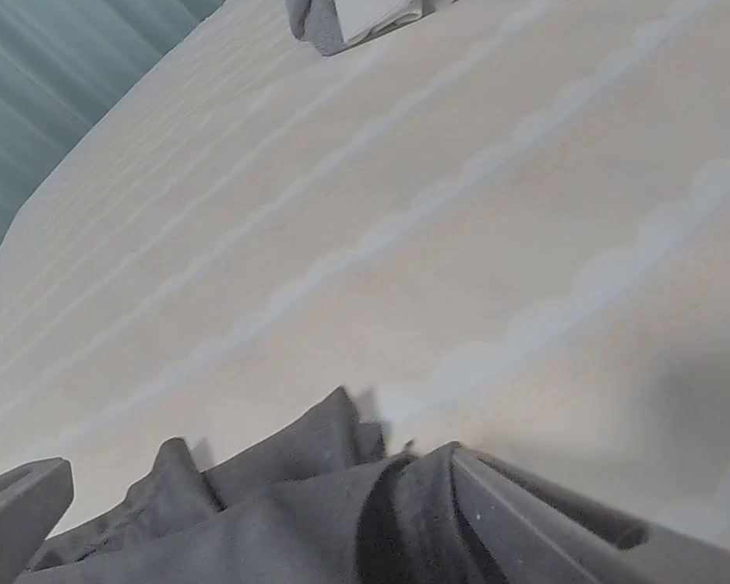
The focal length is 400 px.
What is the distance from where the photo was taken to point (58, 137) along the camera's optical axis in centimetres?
118.6

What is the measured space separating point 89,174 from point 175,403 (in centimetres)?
66.0

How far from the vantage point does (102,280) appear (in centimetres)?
32.6

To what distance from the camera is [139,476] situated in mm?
179

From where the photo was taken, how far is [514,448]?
0.123m

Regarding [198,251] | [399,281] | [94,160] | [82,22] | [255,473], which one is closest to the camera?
[255,473]

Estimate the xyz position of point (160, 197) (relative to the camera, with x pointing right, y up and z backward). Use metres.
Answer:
(-0.196, 0.093, -0.353)

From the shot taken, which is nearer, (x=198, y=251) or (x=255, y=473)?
(x=255, y=473)

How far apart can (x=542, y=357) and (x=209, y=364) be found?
155mm

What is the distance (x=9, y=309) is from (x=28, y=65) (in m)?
1.155

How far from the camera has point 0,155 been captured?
1.113m

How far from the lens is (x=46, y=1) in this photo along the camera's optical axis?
85.4 centimetres

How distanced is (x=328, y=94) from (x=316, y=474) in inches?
10.10

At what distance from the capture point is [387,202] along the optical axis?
7.87 inches

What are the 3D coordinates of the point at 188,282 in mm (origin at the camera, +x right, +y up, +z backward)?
(-115, 5, -249)

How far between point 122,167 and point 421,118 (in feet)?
1.578

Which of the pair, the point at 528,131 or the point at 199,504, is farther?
the point at 528,131

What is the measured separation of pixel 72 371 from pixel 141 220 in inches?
6.36

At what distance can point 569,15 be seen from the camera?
200 millimetres

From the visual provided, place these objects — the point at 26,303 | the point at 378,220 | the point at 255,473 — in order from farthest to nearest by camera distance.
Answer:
1. the point at 26,303
2. the point at 378,220
3. the point at 255,473

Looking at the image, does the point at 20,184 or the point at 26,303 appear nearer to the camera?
the point at 26,303

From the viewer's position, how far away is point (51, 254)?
48.3 centimetres

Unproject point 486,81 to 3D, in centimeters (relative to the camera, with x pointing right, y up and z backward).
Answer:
(7.1, 11.1, -20.8)
